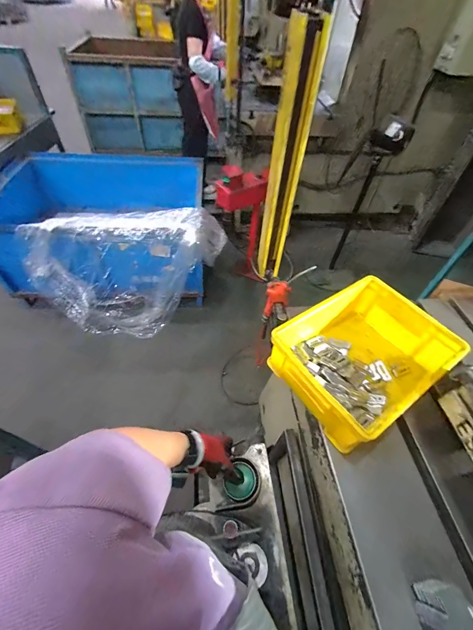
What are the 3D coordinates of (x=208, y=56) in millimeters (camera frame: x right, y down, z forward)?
(-210, -1939, 2052)

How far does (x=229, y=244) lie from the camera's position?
2.519 m

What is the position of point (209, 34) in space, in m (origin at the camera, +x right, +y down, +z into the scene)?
(-0.193, -1.979, 1.930)

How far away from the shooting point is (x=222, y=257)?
2585mm

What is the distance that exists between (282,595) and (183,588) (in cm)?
47.3

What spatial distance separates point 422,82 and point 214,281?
214.2 cm

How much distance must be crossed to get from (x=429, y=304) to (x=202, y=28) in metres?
2.386

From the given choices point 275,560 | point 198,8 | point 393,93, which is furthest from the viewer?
point 198,8

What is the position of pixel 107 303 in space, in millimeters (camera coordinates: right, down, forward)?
(-852, -78, 1807)

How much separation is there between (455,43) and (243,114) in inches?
52.99

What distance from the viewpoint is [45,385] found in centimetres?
184.0

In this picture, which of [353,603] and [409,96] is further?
[409,96]

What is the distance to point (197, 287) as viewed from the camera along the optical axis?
1834 millimetres

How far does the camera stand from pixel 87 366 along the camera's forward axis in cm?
186.4

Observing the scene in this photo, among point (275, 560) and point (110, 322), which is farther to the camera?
point (110, 322)

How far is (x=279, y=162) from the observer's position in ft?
1.750

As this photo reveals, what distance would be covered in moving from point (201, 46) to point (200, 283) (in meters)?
1.717

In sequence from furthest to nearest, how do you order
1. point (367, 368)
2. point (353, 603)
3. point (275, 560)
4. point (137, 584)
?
point (367, 368) > point (275, 560) > point (353, 603) > point (137, 584)

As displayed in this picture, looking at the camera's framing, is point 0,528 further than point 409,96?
No

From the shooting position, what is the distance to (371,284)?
27.48 inches

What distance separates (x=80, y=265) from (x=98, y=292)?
0.189m

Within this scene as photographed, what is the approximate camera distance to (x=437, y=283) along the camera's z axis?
154.4 centimetres

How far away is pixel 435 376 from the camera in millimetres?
534
